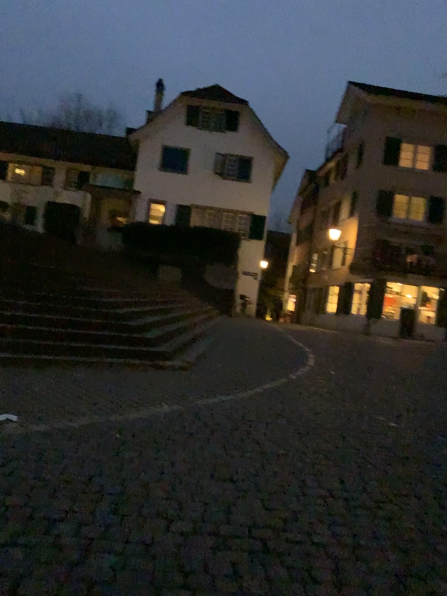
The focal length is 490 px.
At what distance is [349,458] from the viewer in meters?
4.16

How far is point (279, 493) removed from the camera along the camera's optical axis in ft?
10.7

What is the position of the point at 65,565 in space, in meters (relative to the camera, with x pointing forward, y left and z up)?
(2.17, 0.69, -1.20)

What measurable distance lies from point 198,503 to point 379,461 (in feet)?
6.25

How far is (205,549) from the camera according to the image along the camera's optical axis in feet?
8.02

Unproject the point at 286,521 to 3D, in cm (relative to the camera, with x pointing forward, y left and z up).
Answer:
(287, -37, -133)

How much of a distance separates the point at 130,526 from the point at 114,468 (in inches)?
33.1

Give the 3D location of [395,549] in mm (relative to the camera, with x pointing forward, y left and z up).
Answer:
(2666, -933, -1390)

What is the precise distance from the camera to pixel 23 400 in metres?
4.81

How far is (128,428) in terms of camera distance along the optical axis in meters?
4.39

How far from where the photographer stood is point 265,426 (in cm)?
490

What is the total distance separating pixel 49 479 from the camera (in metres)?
3.07

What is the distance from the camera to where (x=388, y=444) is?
4648mm

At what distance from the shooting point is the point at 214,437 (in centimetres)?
438
